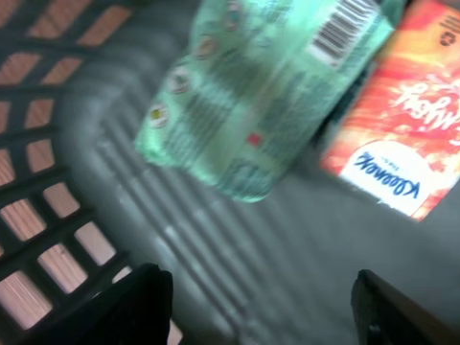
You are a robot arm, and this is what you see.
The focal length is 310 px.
What lateral offset do the fingertips have to make up to be aligned with the white-and-green package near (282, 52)? Roughly is fine.

1 cm to the right

What lateral offset do the fingertips have to make up to be aligned with the orange packet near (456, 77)? Roughly is fine.

7 cm to the right

Using the camera on the wrist, should the hand be nudged up or down to point right at the white-and-green package?

up

How far must the jaws travel forward to reach the level of the orange packet? Roughly is fine.

5 cm

